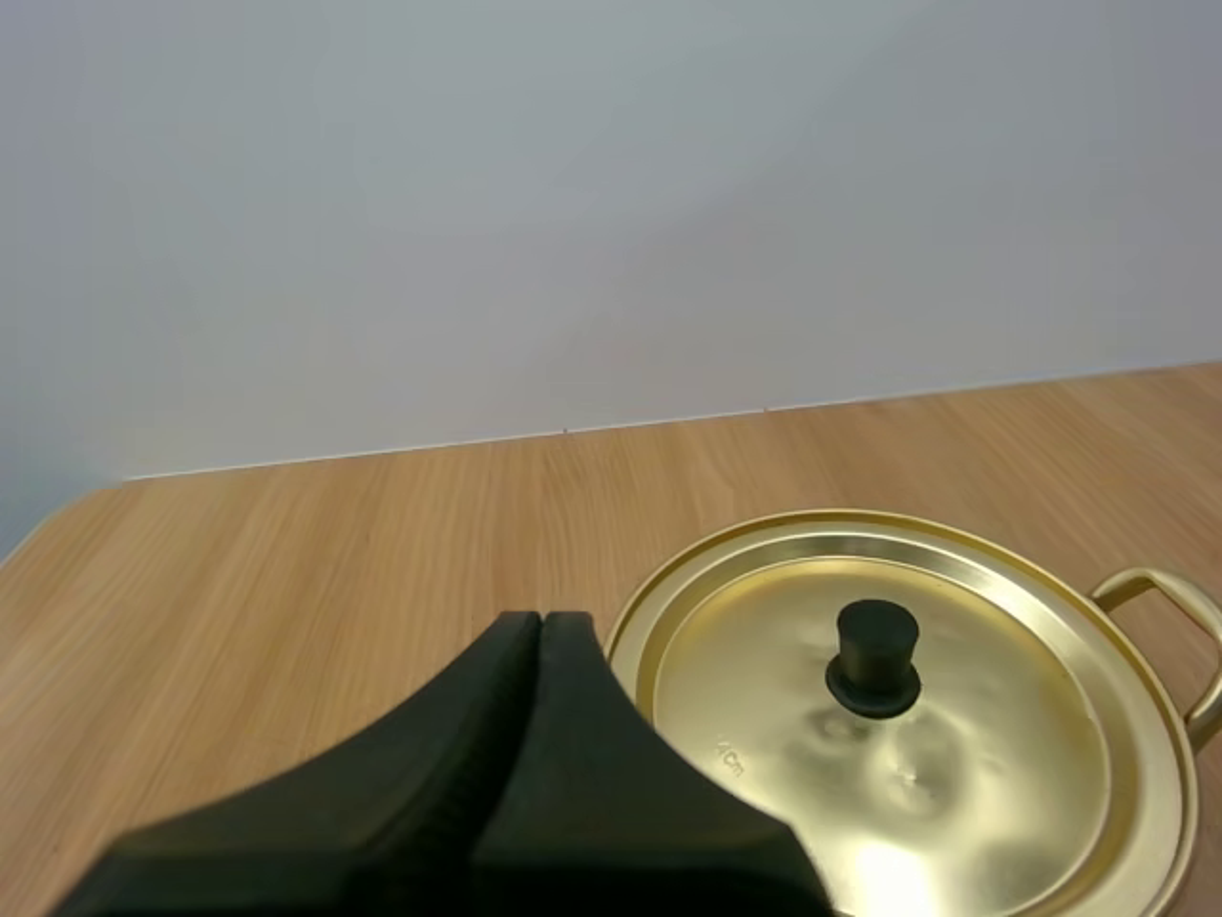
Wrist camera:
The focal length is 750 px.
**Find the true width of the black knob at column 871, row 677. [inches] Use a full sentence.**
The estimated width of the black knob at column 871, row 677 is 0.9 in.

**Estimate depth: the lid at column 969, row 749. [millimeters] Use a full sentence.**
Seen from the camera, the lid at column 969, row 749 lies at a depth of 210 mm.

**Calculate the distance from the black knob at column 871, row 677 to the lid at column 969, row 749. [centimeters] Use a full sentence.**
distance from the black knob at column 871, row 677 to the lid at column 969, row 749 is roughly 3.3 cm

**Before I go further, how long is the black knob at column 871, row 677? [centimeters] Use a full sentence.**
Measured end to end, the black knob at column 871, row 677 is approximately 3.4 cm.

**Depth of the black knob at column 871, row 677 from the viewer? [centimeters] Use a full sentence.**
Relative to the camera, the black knob at column 871, row 677 sits at a depth of 21.6 cm.

